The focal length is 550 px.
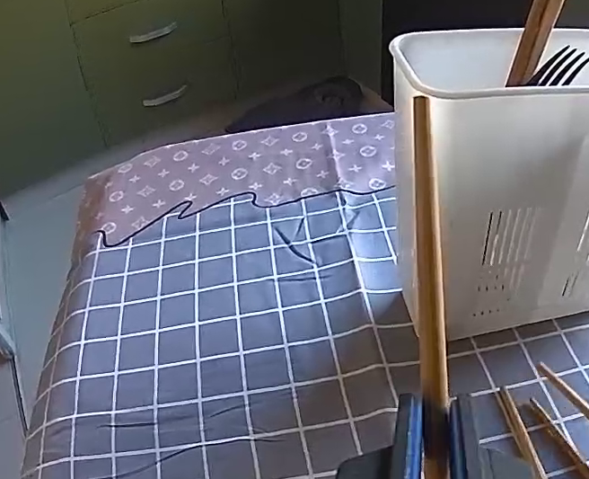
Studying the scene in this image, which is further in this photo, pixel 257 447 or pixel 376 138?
pixel 376 138

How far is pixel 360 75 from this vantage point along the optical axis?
1.85 m

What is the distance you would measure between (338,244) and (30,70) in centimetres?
146.6

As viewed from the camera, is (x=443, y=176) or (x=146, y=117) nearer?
(x=443, y=176)

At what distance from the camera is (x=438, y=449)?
4.27 inches

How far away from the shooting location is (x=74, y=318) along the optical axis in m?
0.35

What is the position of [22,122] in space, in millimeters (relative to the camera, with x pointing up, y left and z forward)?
(361, 860, 1545)

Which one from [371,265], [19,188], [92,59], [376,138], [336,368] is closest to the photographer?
[336,368]

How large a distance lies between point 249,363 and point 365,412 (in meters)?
0.07

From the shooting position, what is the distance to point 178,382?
0.30 metres

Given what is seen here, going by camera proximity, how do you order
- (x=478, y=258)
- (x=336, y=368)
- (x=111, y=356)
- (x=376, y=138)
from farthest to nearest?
(x=376, y=138) > (x=111, y=356) > (x=336, y=368) > (x=478, y=258)

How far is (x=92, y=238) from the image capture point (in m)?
0.41

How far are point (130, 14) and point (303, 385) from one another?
1.51m

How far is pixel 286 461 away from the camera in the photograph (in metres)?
0.26

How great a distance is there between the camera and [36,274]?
1480mm

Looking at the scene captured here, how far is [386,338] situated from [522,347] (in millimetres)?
78

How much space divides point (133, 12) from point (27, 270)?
2.606 ft

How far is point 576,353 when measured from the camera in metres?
0.28

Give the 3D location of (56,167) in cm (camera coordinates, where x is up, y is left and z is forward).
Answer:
(23.9, 79.7, 169.7)

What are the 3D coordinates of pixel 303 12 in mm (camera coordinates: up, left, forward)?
(760, 2, 1756)

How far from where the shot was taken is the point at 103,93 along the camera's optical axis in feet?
5.33

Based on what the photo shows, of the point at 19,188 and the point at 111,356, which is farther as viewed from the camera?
the point at 19,188

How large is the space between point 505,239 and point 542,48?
95 mm
